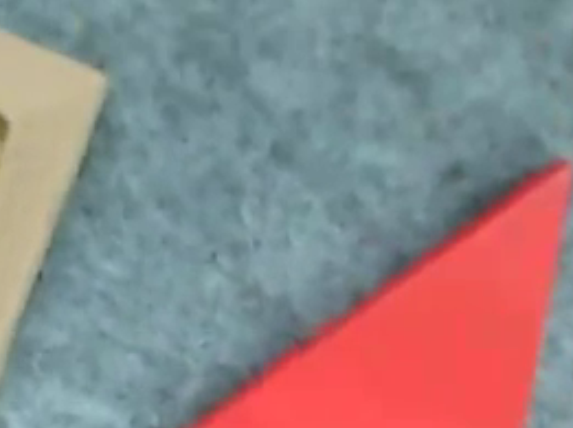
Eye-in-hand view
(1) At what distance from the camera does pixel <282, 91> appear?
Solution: About 0.140 m.
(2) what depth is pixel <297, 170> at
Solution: About 0.141 m.
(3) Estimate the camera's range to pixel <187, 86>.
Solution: About 0.138 m.
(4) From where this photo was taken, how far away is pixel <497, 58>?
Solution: About 0.143 m.
